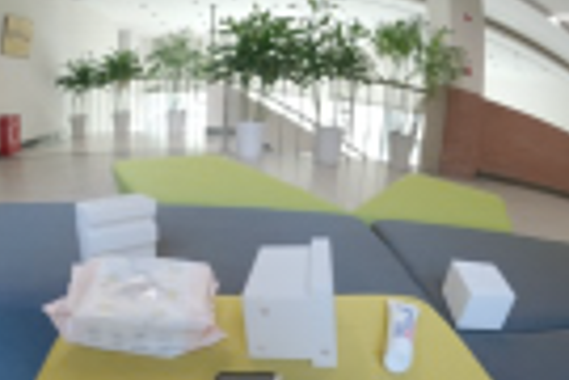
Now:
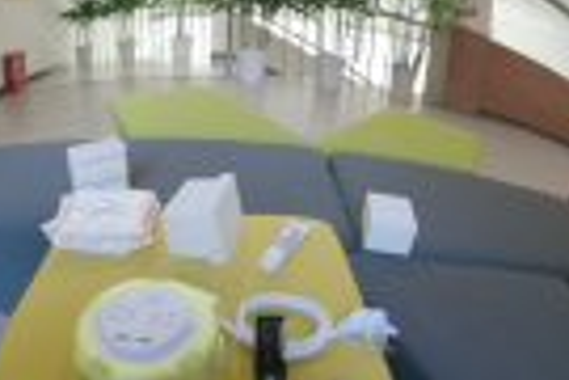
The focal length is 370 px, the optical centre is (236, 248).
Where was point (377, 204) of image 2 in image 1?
[468, 273]
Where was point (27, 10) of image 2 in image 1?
[24, 72]
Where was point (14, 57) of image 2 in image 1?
[10, 119]
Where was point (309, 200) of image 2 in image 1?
[379, 274]
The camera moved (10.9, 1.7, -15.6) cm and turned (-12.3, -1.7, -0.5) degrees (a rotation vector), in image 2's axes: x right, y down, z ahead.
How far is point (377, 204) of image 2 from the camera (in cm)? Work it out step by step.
In image 1: (468, 273)
Lens distortion: too large to triangulate
Depth ~ 61.0 cm
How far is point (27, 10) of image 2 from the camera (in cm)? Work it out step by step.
In image 1: (24, 72)
Lens distortion: too large to triangulate
Depth ~ 407.7 cm
